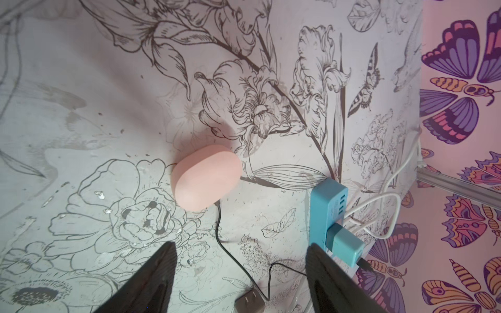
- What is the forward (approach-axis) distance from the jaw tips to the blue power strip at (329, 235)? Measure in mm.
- around 129 mm
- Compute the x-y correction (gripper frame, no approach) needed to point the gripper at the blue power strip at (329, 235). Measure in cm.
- 13.7 cm to the right, 14.4 cm down
